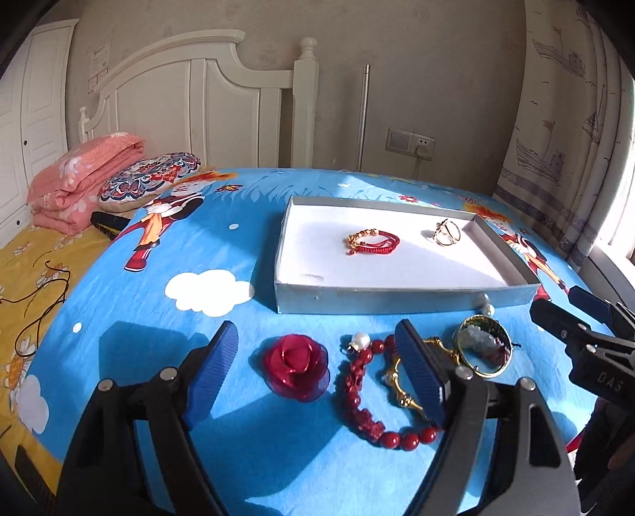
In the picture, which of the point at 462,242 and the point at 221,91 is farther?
the point at 221,91

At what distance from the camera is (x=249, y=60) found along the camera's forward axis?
65.9 centimetres

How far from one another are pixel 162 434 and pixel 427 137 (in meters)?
0.946

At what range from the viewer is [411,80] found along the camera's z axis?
0.625m

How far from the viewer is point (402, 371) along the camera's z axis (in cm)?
15.3

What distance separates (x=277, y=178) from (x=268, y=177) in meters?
0.018

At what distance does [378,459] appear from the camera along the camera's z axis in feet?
0.340

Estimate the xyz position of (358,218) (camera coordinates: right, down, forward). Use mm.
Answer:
(55, -56, 316)

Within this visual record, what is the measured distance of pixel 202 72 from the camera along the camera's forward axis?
2.161ft

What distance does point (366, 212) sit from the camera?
0.318 m

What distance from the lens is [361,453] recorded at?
0.352 feet

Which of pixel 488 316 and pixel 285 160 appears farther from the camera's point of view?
pixel 285 160

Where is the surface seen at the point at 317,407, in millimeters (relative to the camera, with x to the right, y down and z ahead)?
(1, 90, 132)

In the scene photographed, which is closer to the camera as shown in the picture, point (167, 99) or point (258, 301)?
point (258, 301)

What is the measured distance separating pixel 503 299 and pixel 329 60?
86.6 cm

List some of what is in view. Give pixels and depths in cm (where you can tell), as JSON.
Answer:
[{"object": "folded pink floral quilt", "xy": [79, 179]}, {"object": "beige wall", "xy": [437, 79], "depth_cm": 59.9}, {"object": "patterned round cushion", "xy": [149, 181], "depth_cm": 52.6}, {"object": "white wooden headboard", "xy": [191, 107], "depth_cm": 75.0}, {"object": "red rose brooch", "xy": [297, 365], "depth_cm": 13.9}]

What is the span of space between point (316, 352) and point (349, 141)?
82.0 centimetres

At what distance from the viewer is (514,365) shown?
148mm
